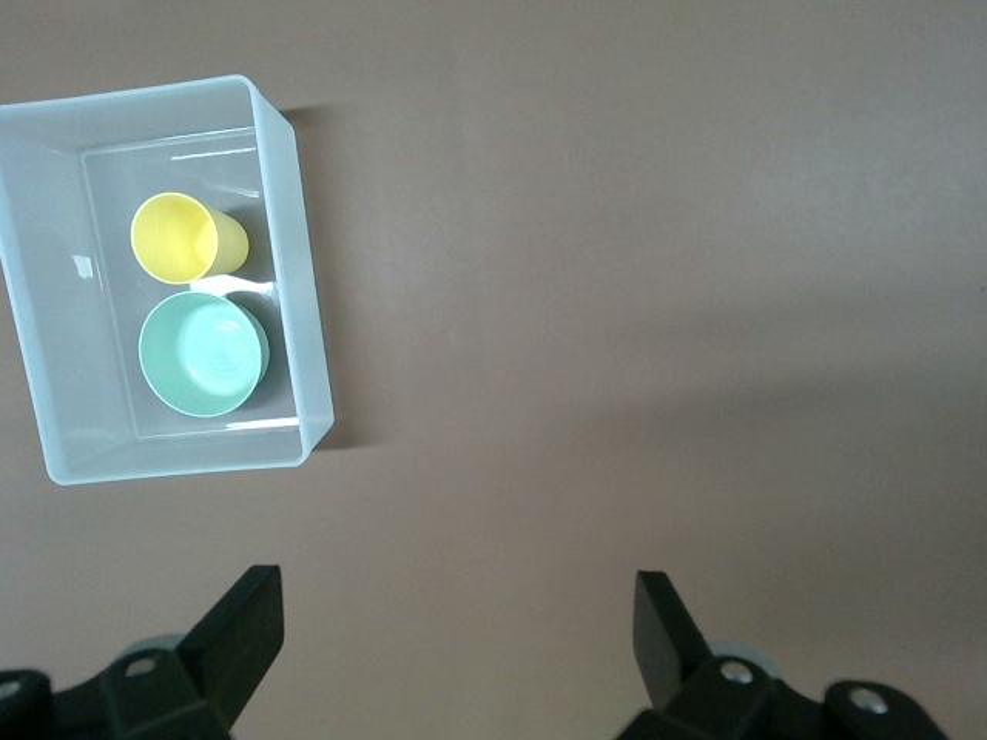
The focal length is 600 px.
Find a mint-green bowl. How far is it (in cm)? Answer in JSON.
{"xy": [204, 350], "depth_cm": 60.3}
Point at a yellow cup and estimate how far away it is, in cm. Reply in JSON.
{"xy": [182, 239], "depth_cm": 55.6}
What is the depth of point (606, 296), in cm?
57.4
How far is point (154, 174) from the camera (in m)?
0.583
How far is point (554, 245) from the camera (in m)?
0.570
